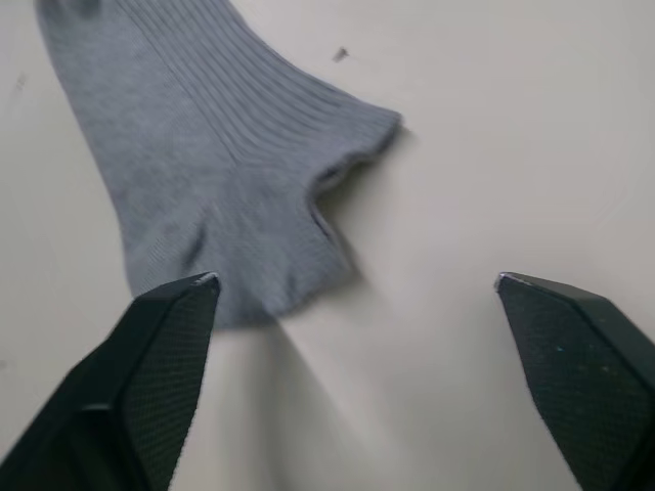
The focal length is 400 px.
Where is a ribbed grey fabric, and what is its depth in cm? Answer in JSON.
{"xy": [217, 142], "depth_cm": 14.2}
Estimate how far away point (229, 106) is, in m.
0.147
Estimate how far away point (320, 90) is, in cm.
14.3
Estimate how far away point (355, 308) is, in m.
0.113
